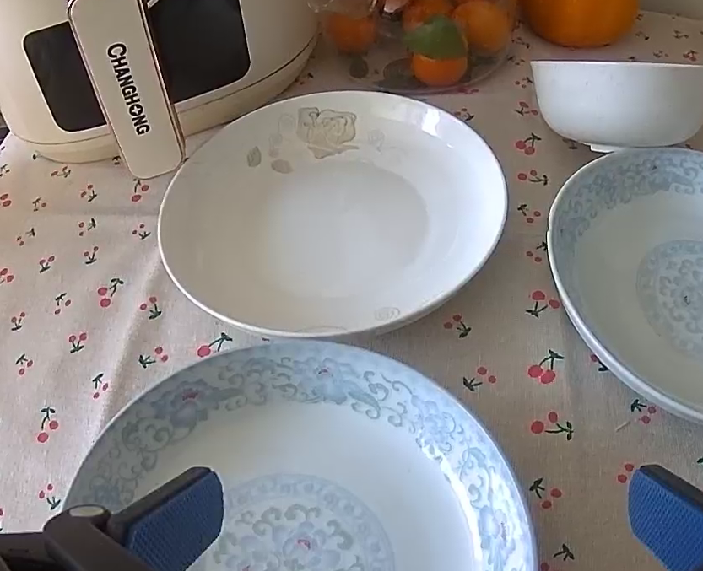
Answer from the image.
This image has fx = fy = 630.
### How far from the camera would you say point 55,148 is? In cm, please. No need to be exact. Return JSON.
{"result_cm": 38}

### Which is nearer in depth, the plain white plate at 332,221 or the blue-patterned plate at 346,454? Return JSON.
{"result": "blue-patterned plate"}

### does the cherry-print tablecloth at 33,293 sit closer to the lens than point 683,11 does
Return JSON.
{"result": true}

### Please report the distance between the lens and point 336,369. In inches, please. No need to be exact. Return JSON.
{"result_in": 10}

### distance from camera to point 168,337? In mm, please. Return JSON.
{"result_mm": 298}

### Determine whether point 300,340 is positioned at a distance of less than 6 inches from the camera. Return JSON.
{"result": false}

